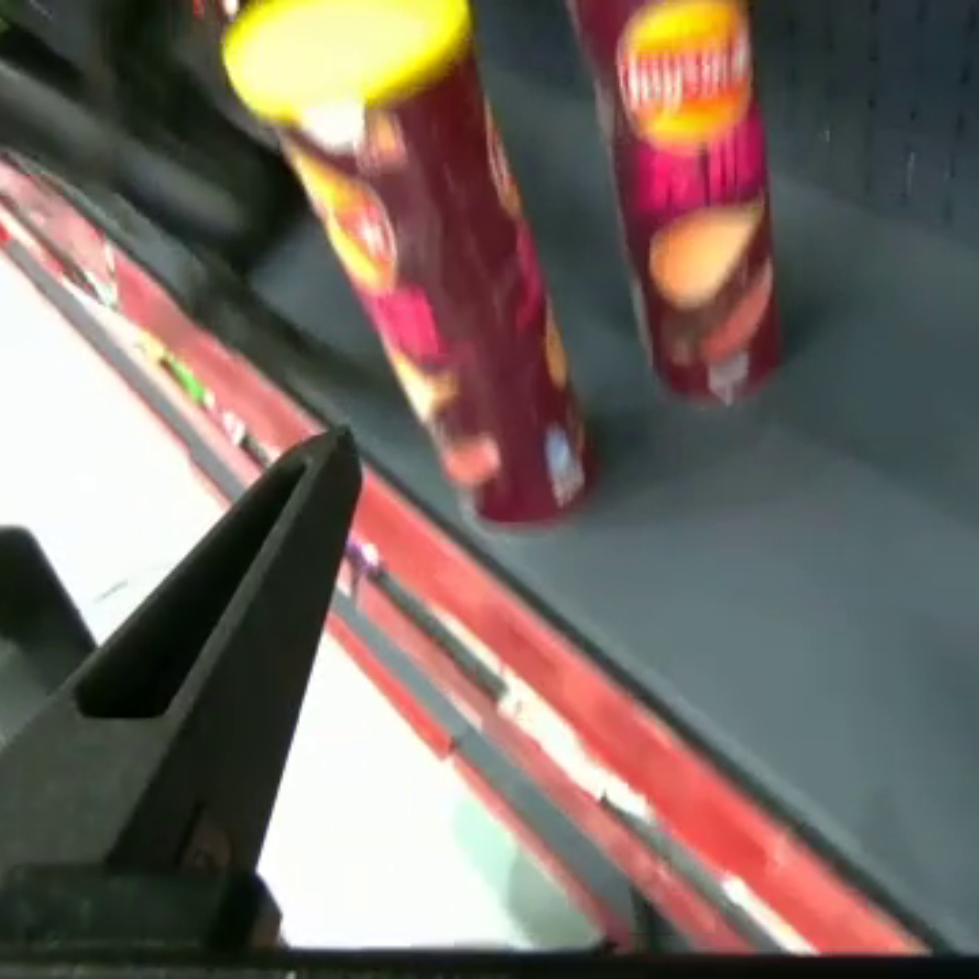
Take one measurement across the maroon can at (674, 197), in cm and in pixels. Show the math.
True span ≈ 5.5 cm
Edges: (620, 205), (766, 186)
Span in the image = √((766 − 620)² + (205 − 186)²) = 147 px
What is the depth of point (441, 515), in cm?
40.7
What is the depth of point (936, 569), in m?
0.342
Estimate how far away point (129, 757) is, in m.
0.073
